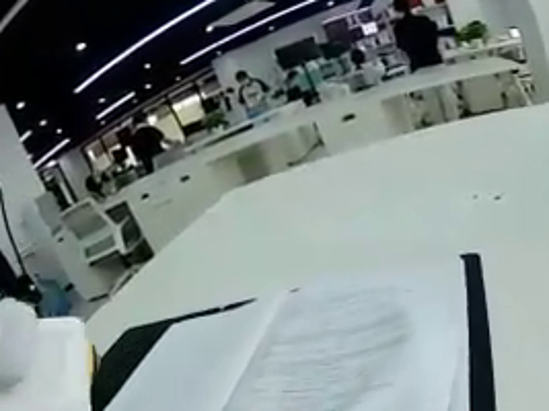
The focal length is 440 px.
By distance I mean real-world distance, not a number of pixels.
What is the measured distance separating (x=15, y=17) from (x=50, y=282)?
2.52 meters

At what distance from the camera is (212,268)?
2.239ft

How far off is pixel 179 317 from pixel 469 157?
0.54 metres

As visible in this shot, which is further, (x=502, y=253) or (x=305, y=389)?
(x=502, y=253)

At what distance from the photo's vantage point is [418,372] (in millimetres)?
258

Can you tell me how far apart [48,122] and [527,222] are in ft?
20.39

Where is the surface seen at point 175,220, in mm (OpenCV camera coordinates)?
(-665, 88, 2902)

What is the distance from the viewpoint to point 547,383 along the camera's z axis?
0.21 meters

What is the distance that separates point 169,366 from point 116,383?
84 millimetres

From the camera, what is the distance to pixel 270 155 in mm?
3698

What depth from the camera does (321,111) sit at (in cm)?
266.3

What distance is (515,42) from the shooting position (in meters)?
4.40

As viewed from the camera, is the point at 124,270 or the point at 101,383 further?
the point at 124,270

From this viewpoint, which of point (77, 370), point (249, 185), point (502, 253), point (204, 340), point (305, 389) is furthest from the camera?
point (249, 185)

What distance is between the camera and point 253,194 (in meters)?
1.11

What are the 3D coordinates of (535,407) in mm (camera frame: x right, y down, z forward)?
(152, 108, 197)

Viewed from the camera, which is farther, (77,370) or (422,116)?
(422,116)

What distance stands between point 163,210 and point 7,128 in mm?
2991

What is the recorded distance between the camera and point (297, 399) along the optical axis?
0.28m

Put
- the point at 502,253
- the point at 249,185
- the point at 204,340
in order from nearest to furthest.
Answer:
the point at 502,253 → the point at 204,340 → the point at 249,185

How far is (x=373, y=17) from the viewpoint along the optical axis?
193.15 inches

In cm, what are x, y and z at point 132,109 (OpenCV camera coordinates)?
(-199.3, -144.1, 591.1)

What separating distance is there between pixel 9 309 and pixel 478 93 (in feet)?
16.82
